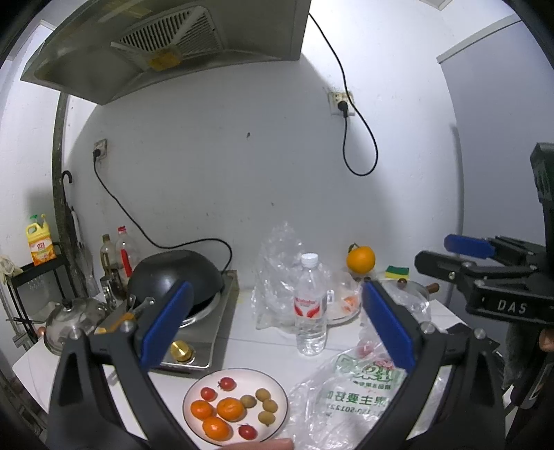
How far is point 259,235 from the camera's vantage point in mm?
720

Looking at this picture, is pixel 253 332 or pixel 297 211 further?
pixel 297 211

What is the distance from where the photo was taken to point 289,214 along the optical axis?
70.8 centimetres

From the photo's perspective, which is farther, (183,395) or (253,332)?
(253,332)

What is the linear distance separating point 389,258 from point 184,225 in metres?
0.78

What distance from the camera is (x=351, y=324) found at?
0.48 metres

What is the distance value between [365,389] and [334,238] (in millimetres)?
514

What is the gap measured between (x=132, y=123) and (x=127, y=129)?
3.3cm

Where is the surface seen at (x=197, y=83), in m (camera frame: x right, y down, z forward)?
(-0.289, -0.520, 0.625)

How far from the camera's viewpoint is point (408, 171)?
26.61 inches

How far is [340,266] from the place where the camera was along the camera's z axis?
737mm

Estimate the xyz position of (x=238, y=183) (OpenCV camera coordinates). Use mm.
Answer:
(-123, -135, 691)

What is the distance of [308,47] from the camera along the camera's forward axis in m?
0.60

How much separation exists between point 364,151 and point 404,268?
0.46m

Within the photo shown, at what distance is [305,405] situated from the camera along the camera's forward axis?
0.859ft

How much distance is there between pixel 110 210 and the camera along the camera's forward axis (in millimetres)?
696

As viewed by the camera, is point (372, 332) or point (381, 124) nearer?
point (372, 332)
